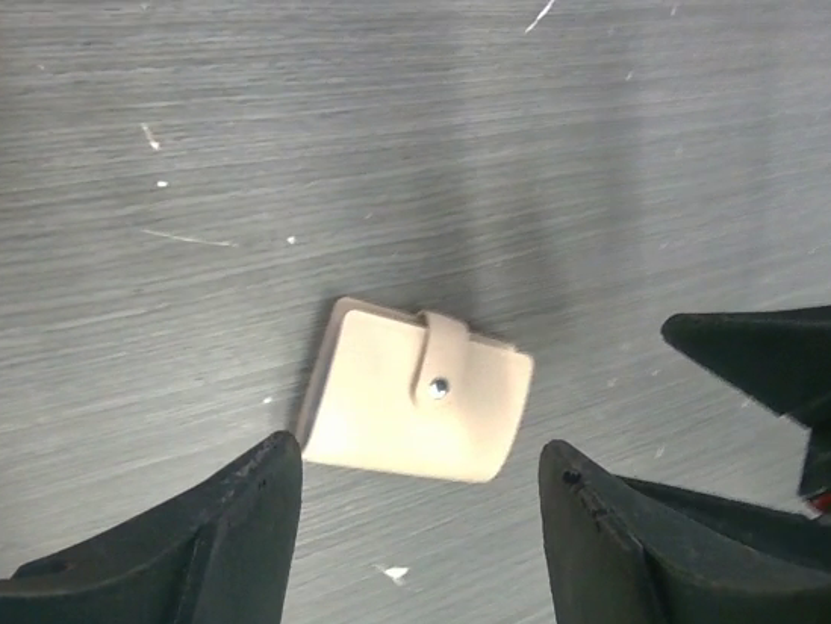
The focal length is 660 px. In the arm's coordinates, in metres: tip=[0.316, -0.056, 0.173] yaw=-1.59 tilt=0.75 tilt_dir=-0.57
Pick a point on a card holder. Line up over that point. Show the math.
Card holder: at (417, 385)
Where the gripper would land: (265, 326)
Error right in the image ≈ 0.063 m
Error up in the image ≈ -0.028 m
Image right, in the arm's axes = (cos(yaw), sin(yaw)) = (cos(-1.59), sin(-1.59)) = (-0.019, -1.000)
Image up, in the arm's axes = (-sin(yaw), cos(yaw)) = (1.000, -0.019)
Move = error right × image right + error up × image up = 0.063 × (-0.019, -1.000) + (-0.028) × (1.000, -0.019) = (-0.029, -0.062) m
Target = tip + move = (0.316, -0.056) + (-0.029, -0.062) = (0.287, -0.118) m
Distance to move = √((-0.029)² + (-0.062)²) = 0.068 m
Lined up before the move (within 0.02 m)? 0.068 ≥ 0.02, so no
